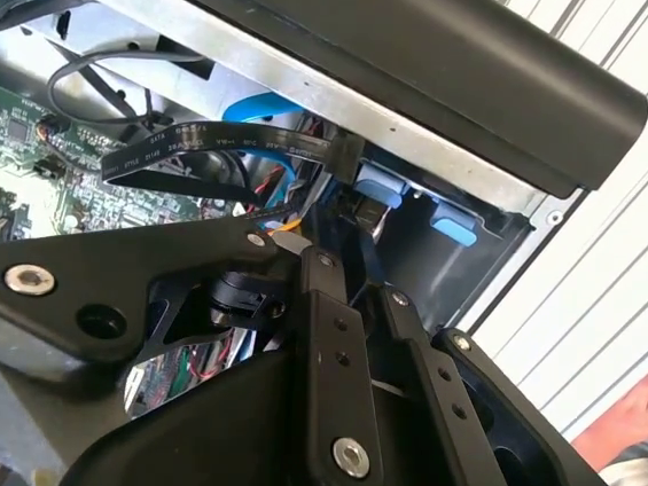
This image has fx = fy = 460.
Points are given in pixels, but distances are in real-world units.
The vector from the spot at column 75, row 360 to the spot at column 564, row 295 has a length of 15 inches.
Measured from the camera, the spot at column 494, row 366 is 4 inches away.
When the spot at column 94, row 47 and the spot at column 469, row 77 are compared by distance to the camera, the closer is the spot at column 469, row 77.
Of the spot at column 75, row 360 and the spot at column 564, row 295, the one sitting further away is the spot at column 564, row 295.
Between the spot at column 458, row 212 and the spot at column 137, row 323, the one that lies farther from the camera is the spot at column 458, row 212.
